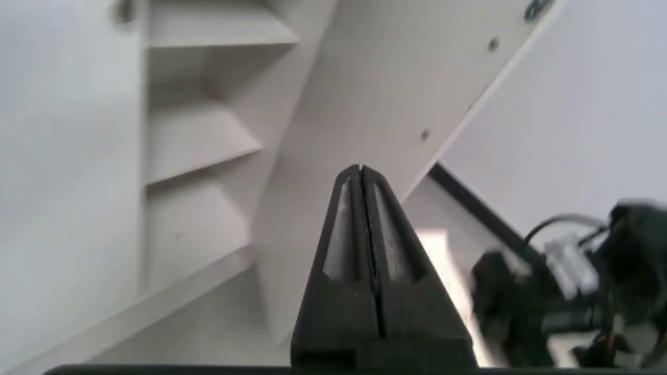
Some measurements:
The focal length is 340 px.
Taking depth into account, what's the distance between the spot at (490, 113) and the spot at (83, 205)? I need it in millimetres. 1264 mm
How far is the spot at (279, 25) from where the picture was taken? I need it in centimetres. 44.8 cm
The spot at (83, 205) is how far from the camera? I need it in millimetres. 317 mm
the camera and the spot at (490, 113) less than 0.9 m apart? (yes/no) No
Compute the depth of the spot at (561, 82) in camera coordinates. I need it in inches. 44.0 in
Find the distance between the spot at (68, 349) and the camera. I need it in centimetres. 42.8 cm
